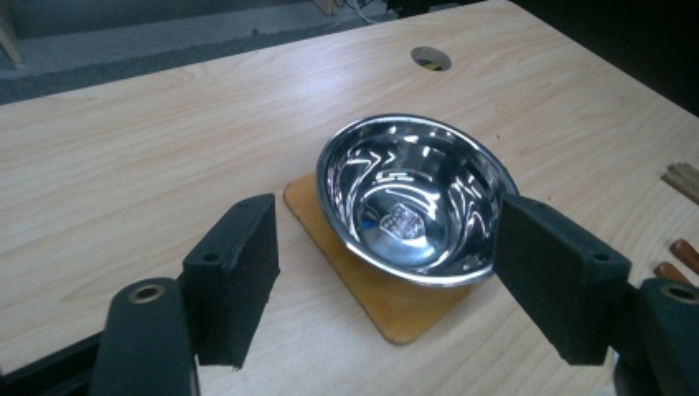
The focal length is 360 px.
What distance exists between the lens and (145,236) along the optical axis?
23.0 cm

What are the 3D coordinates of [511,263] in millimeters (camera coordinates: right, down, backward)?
(43, 18, -94)

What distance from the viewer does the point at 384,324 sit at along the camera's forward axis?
0.714 feet

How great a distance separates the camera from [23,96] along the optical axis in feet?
3.408

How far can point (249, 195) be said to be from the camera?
0.261m

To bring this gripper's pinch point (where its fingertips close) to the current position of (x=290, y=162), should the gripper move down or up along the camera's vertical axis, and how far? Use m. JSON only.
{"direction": "up", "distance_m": 0.034}

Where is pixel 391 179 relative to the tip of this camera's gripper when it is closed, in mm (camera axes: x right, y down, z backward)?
(21, -20, -157)

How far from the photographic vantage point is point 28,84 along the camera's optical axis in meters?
1.065

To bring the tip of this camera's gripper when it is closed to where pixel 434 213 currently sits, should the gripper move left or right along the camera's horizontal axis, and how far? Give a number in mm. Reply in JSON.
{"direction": "right", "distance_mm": 52}

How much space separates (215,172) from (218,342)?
217 mm

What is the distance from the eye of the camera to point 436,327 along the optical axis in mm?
225

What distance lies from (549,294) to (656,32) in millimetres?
1052

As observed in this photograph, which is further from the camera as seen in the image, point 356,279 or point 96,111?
point 96,111

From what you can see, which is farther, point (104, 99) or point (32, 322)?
point (104, 99)

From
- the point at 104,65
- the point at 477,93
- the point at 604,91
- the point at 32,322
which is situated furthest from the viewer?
the point at 104,65

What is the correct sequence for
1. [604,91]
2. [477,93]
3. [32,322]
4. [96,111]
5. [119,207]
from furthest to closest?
[604,91] → [477,93] → [96,111] → [119,207] → [32,322]

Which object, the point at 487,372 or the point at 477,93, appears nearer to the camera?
the point at 487,372

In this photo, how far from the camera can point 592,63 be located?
1.562 feet

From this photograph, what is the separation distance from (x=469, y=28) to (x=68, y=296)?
0.509 m

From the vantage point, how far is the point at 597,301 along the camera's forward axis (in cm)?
7.0

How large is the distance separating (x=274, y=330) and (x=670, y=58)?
1.041 meters

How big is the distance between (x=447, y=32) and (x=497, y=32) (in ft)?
0.258

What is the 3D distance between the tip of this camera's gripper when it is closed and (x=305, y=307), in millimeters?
129

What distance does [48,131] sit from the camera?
0.873 feet

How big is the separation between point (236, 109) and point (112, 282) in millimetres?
169

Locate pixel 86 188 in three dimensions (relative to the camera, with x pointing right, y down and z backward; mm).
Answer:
(-181, -5, -243)

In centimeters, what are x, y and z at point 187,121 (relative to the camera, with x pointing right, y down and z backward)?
(-13.5, -6.3, -29.5)
